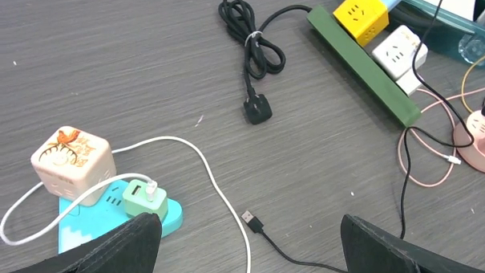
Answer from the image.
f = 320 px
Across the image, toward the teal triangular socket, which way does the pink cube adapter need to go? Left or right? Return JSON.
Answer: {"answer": "right"}
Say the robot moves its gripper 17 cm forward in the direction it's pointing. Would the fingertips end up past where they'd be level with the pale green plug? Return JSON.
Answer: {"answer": true}
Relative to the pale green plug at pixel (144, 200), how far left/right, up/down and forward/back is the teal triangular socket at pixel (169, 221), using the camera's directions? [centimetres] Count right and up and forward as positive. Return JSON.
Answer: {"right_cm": 1.3, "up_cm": -2.6, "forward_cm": 4.2}
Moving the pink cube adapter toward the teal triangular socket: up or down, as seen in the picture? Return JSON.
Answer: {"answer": "down"}
